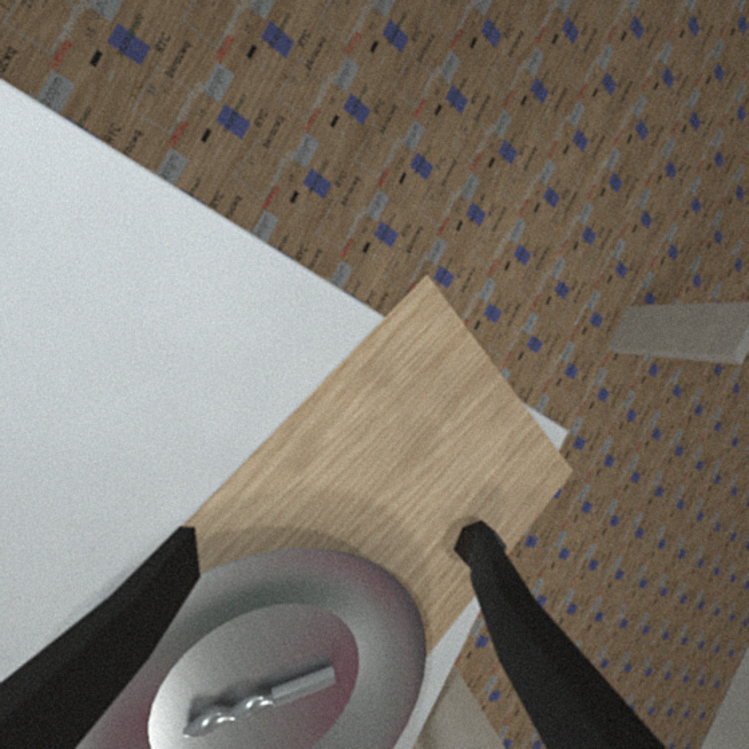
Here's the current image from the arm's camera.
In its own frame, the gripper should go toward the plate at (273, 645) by 66 millimetres left and 188 millimetres down.
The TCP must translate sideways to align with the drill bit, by 73 millimetres left.
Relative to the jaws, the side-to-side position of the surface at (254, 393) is 70 millimetres left.
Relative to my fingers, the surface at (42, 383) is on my left.
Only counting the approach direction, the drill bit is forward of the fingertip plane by 116 millimetres.
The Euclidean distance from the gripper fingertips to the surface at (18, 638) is 255 millimetres.
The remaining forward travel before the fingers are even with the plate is 129 millimetres.
